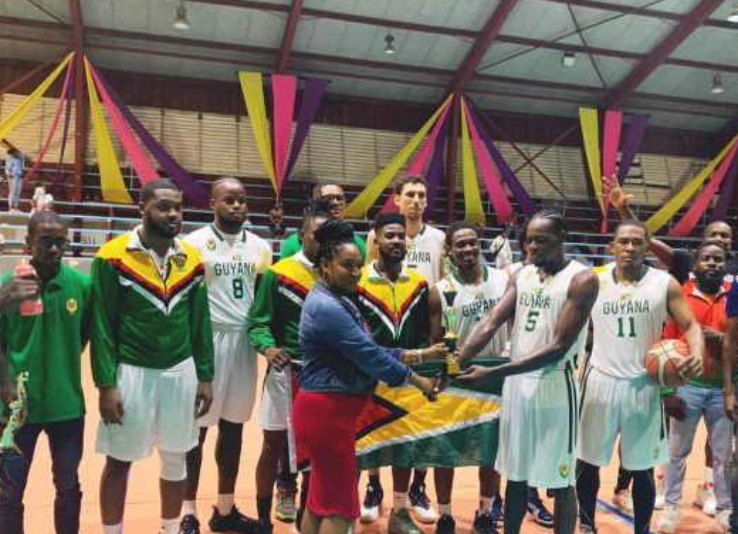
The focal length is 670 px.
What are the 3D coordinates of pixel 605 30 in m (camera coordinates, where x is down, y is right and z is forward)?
(-6.21, 6.22, 17.95)

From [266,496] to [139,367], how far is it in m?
1.20

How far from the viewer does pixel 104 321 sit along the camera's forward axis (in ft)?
12.0

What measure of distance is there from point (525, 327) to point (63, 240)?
101 inches

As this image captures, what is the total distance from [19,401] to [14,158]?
1447 cm

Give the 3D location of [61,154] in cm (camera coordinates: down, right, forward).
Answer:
(-274, -747, 1640)

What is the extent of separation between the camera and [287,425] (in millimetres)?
4304

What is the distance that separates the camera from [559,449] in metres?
3.63

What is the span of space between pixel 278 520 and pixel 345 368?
2003mm

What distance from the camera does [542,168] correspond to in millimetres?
21593

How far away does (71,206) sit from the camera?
17.6m

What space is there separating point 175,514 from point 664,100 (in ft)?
68.1

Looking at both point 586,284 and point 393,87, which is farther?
point 393,87

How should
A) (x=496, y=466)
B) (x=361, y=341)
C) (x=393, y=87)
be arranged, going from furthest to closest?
1. (x=393, y=87)
2. (x=496, y=466)
3. (x=361, y=341)

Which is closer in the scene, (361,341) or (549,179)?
(361,341)

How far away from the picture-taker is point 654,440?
396 centimetres

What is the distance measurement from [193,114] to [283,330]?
16.0m

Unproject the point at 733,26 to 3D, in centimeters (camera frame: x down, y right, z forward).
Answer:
(-632, 958, 1798)

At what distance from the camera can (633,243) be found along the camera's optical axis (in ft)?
13.6

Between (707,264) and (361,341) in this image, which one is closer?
(361,341)

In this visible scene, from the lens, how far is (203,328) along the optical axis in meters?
3.96

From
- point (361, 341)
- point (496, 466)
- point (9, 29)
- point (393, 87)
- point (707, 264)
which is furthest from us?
point (393, 87)

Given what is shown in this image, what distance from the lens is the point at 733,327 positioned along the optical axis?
4.47 m
